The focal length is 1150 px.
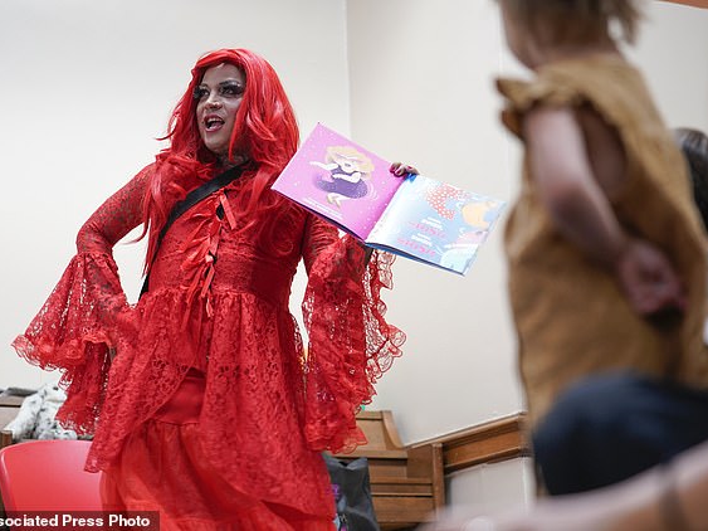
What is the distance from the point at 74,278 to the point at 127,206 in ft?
0.68

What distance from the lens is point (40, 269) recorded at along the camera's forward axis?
4534 millimetres

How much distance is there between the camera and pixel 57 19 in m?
4.82

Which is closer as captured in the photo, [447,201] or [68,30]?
[447,201]

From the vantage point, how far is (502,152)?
13.1 ft

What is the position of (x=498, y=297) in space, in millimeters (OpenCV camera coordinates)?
(497, 110, 3965)

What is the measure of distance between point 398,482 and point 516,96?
10.6ft

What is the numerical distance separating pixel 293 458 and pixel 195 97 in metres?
0.91

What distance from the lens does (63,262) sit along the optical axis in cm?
457

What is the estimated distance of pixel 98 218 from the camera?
8.96ft

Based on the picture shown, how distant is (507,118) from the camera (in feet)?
3.41

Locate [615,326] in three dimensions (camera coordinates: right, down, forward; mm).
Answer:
(216, 50, 952)

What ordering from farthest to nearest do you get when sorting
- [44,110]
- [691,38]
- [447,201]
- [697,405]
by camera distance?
[44,110] → [691,38] → [447,201] → [697,405]

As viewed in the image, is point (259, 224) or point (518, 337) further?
point (259, 224)

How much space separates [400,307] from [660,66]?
1.50 m

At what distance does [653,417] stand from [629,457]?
0.03m

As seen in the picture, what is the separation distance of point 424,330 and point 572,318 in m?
3.50

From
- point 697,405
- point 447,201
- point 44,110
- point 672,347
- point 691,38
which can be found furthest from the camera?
point 44,110

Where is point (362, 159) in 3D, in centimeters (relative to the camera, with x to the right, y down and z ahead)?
(2, -23, 250)

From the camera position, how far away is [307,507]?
240 centimetres

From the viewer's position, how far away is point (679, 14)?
364 centimetres

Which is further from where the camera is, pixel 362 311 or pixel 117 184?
pixel 117 184

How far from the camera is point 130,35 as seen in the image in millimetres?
4933
